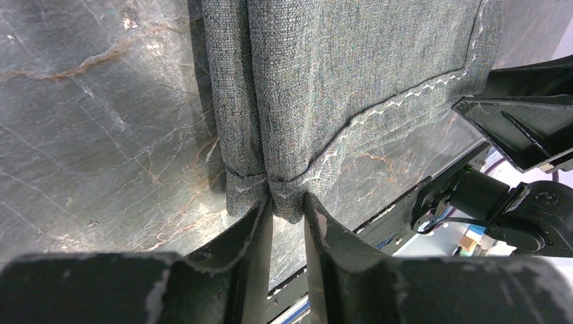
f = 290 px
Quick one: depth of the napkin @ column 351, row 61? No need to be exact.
Approximately 169 mm.
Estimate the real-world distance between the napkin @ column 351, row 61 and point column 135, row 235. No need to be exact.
Approximately 147 mm.
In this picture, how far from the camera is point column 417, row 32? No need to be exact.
Approximately 196 mm.
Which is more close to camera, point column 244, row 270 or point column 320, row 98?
Point column 244, row 270.
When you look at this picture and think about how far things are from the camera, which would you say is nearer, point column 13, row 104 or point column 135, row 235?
Point column 13, row 104.
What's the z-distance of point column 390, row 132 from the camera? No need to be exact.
Approximately 240 mm.
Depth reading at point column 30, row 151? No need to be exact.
Approximately 96 mm.
